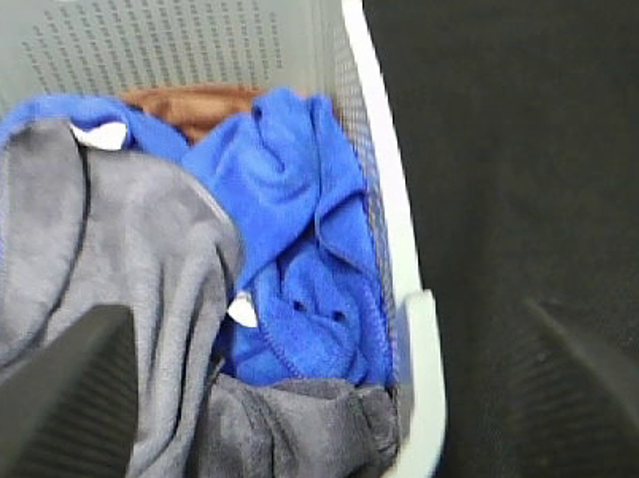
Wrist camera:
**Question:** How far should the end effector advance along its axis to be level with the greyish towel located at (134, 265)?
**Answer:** 26 cm or so.

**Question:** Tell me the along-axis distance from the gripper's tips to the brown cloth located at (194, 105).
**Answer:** Approx. 43 cm.

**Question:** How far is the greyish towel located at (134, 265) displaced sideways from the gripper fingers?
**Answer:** Roughly 9 cm to the left.

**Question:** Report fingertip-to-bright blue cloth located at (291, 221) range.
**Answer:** 32 cm.

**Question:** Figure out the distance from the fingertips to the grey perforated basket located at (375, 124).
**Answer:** About 25 cm straight-line.

